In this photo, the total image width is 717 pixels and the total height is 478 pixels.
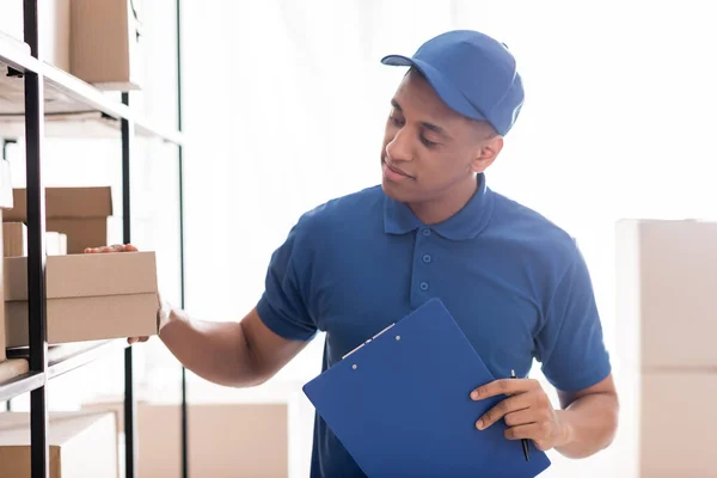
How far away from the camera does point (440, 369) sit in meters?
1.03

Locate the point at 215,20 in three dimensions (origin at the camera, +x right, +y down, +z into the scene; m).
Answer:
(-0.54, -0.82, 2.74)

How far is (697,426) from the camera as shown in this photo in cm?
246

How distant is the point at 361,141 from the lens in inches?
109

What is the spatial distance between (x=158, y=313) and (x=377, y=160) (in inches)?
67.7

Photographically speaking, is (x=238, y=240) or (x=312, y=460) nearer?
(x=312, y=460)

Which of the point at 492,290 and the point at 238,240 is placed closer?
the point at 492,290

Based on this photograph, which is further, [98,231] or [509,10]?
[509,10]

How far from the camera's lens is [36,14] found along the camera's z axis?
1096mm

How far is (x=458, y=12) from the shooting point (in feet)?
9.03

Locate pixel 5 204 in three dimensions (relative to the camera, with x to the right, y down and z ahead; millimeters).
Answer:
(-499, -48, 1023)

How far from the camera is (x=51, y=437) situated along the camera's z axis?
49.1 inches

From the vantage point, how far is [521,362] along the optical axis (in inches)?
48.2

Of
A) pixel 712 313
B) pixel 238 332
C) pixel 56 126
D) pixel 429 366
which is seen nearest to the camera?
pixel 429 366

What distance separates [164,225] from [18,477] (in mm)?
1672

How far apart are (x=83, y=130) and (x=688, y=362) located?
2.03m

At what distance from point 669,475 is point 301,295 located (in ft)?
5.79

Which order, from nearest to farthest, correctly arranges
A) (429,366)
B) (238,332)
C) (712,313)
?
(429,366)
(238,332)
(712,313)

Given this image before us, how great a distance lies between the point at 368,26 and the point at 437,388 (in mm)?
2007

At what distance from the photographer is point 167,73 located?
273 cm

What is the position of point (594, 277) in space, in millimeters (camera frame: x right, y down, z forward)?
(896, 147, 2750)

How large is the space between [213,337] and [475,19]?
1906mm

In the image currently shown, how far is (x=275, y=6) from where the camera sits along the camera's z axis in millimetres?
2754
